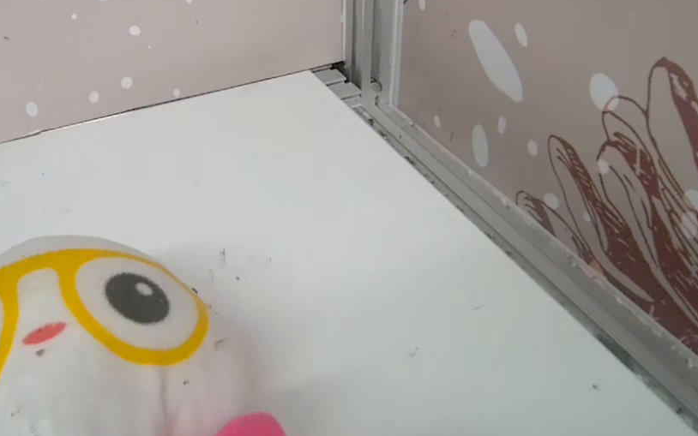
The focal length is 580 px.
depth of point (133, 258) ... 0.197 m
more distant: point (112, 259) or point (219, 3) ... point (219, 3)
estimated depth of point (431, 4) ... 0.459 m
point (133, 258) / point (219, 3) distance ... 0.329 m
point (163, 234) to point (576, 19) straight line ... 0.256 m
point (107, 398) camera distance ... 0.150 m
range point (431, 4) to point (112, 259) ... 0.348 m
